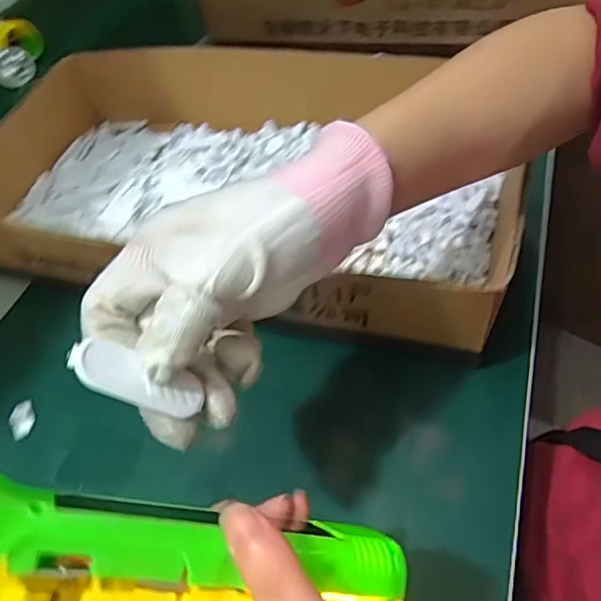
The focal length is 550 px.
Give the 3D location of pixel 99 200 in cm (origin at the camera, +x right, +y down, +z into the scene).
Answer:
(-16.9, -8.5, 46.2)

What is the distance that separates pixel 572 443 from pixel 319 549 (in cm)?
28.9

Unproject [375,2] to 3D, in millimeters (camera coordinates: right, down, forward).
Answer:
(76, -305, 536)

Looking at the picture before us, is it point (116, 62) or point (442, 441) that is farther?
point (116, 62)

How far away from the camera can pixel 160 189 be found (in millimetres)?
457

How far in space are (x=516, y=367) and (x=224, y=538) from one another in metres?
0.249

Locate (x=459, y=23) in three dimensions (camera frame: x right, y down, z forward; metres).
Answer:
(0.164, -0.286, 0.539)

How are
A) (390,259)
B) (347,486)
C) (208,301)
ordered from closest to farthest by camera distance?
(208,301) → (347,486) → (390,259)

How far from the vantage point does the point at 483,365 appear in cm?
36.3

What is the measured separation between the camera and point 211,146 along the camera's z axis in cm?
50.2

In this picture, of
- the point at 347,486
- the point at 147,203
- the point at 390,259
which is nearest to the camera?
the point at 347,486

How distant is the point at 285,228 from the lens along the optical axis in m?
0.197

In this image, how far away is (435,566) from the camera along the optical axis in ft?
0.949

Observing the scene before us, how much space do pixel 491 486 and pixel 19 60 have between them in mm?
747

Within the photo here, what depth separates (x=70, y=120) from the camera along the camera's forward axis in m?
0.550

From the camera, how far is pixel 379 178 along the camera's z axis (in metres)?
0.224

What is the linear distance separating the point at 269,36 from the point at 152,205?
296 millimetres

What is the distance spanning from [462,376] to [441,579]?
12.3 centimetres

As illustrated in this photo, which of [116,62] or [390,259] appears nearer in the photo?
[390,259]

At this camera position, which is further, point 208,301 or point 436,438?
point 436,438

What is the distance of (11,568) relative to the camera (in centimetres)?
15.1

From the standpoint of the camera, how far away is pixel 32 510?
158 millimetres
